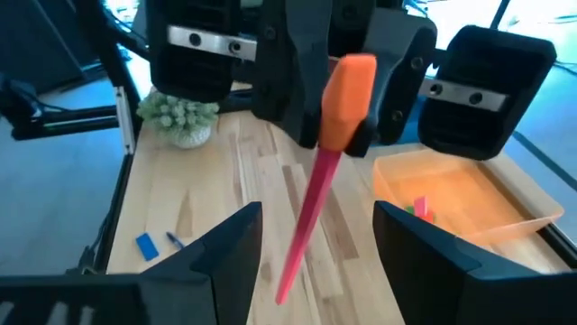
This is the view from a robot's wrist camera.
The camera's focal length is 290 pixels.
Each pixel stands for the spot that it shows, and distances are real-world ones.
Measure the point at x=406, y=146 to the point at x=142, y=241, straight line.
565 millimetres
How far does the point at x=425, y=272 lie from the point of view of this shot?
73 millimetres
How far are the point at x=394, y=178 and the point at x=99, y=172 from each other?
1836 millimetres
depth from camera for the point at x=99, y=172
1776 millimetres
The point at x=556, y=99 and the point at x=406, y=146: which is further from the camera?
the point at x=556, y=99
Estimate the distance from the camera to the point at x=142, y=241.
491 millimetres
